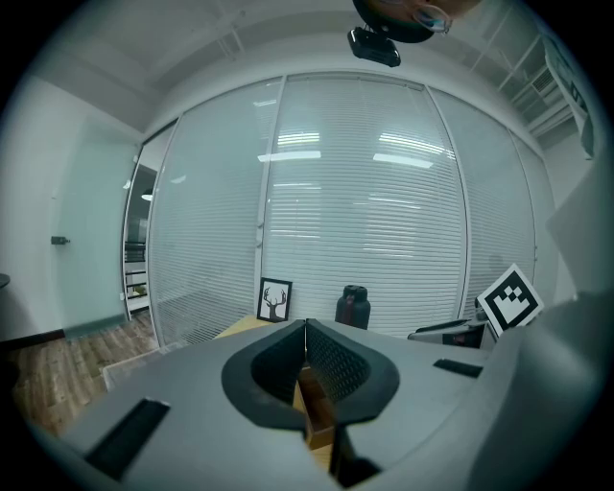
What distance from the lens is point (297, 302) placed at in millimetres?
652

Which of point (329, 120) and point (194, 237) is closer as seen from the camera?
point (329, 120)

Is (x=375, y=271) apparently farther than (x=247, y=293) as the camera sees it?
No

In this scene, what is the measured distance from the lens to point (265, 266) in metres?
0.681

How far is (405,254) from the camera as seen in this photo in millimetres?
587

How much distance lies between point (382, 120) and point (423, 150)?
0.282 m

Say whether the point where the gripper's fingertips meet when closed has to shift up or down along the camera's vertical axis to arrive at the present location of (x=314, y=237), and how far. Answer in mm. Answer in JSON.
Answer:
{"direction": "up", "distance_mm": 96}

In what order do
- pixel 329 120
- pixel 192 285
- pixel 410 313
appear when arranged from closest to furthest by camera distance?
pixel 410 313 → pixel 329 120 → pixel 192 285

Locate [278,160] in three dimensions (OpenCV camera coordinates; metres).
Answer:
(-0.151, -0.449, 0.682)

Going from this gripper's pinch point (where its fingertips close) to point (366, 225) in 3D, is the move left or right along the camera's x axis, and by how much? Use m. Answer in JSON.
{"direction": "right", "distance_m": 0.252}

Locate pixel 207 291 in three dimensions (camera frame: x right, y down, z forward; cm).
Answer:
(-58.1, 25.9, 72.6)

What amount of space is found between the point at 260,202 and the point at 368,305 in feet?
2.187

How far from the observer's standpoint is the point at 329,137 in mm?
646

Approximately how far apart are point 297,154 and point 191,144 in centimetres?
90.6

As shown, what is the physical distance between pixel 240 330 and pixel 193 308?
51.8cm

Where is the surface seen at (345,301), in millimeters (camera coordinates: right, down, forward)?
(138, 200, 497)

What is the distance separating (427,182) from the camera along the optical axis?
57.0 centimetres

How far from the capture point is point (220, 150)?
2.426 ft

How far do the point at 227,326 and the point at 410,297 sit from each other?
96.7cm

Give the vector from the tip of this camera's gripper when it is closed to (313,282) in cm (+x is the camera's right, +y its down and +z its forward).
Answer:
(1.7, 11.0, 53.6)

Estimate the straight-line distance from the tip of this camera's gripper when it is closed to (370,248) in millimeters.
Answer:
573

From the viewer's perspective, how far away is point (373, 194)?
0.612 meters

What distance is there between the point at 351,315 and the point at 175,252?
3.648 ft

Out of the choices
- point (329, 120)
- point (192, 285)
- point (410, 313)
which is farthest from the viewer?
point (192, 285)

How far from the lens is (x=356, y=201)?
24.57 inches

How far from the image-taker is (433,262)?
56.2 centimetres

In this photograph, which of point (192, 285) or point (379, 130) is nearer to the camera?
point (379, 130)
